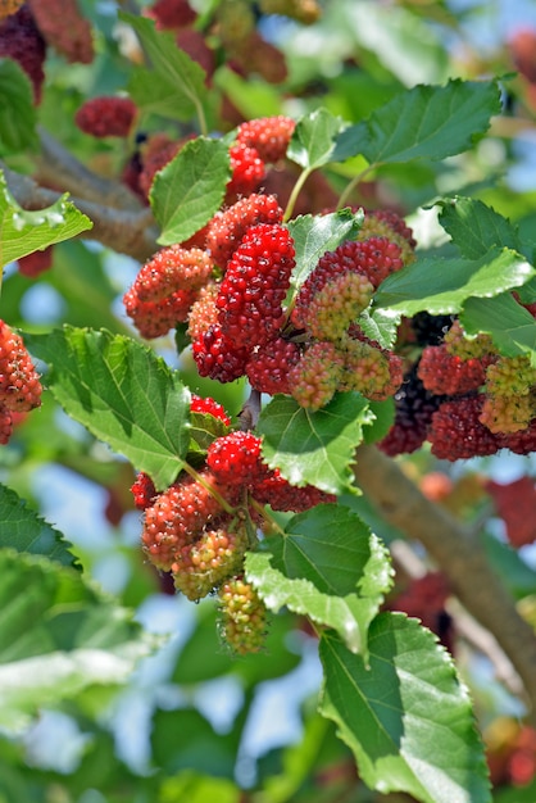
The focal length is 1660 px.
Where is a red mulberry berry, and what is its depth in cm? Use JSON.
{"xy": [257, 285], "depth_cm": 33.7}
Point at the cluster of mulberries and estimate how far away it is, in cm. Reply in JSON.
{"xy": [263, 293], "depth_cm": 33.7}
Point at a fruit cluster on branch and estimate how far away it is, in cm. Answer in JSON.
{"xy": [218, 521], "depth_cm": 33.7}
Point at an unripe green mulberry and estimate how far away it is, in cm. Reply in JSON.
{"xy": [241, 617], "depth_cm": 32.1}
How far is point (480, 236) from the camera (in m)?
0.350
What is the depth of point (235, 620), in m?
0.322
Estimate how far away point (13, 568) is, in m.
0.287
